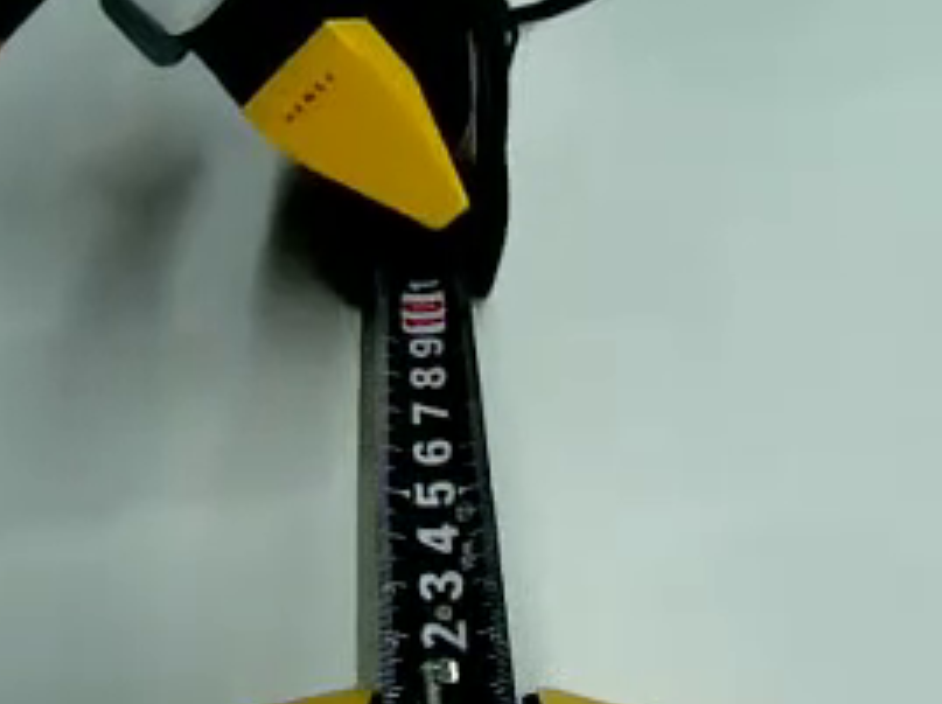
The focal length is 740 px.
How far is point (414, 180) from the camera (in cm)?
15.2
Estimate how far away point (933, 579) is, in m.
0.14
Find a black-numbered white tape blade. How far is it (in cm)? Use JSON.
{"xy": [442, 625], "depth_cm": 11.8}
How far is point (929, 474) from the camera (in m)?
0.16
